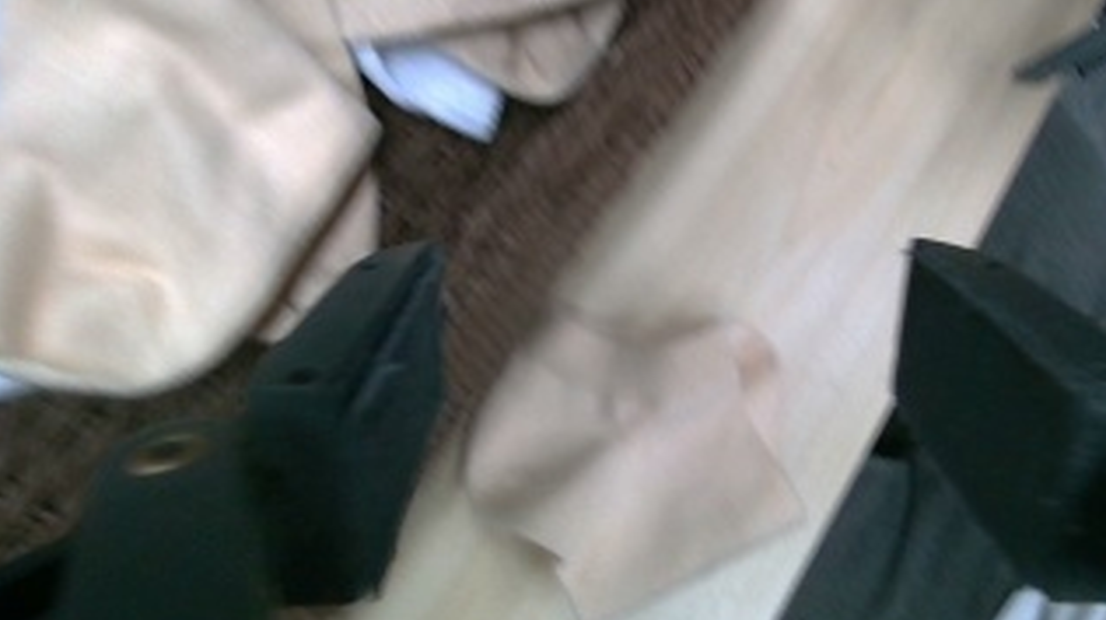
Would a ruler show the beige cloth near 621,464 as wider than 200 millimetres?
Nope
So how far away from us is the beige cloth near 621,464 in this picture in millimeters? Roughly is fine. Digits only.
259
